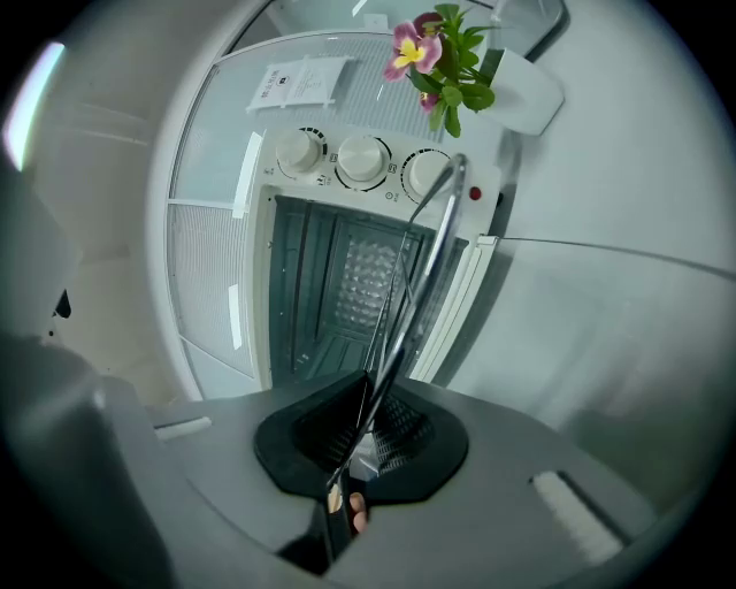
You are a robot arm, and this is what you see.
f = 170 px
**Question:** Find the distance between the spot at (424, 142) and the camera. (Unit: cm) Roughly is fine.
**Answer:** 12

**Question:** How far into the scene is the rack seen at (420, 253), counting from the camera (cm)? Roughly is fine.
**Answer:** 36

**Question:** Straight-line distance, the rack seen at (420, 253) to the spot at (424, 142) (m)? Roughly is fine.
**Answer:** 0.25

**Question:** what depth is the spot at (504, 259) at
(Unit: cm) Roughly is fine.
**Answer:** 14

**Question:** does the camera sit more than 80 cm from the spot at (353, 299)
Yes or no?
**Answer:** No

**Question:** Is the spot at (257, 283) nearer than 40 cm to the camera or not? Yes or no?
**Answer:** Yes

